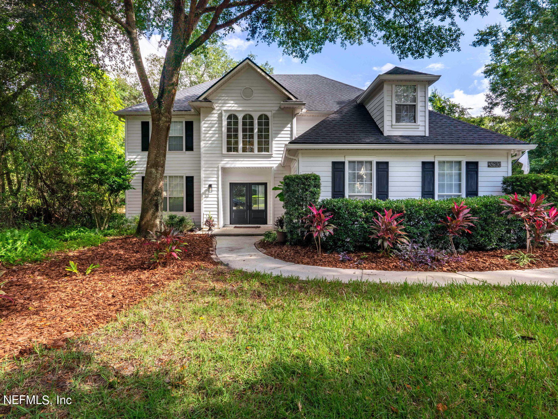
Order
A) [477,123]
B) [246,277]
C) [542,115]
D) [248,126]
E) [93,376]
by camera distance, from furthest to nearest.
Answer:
[477,123], [542,115], [248,126], [246,277], [93,376]

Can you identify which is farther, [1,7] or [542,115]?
[542,115]

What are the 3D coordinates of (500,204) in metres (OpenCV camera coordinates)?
(5.34, -0.12, 6.19)

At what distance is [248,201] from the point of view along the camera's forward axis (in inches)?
502

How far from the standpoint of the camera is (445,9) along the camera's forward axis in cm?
838

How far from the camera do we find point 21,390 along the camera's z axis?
1.82 meters

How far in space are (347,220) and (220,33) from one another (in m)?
9.06

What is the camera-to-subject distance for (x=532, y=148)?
8.47 meters

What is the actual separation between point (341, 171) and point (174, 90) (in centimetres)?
618

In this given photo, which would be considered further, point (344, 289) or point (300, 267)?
point (300, 267)

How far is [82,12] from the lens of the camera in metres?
7.68

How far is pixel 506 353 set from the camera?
2158 mm

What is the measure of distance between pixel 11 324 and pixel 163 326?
5.32ft

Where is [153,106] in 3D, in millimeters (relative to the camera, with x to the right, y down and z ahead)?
(-4029, -3295, 8153)

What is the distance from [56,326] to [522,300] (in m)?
5.45

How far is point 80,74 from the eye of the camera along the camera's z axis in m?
8.18

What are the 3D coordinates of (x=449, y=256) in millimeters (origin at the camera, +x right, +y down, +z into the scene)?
(3659, 1014, 5533)

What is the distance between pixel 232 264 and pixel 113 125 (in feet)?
58.7

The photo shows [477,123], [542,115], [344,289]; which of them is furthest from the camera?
[477,123]

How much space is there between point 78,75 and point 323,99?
10.3 metres

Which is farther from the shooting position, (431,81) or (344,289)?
(431,81)

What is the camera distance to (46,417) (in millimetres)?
1609

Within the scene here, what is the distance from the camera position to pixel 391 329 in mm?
2570
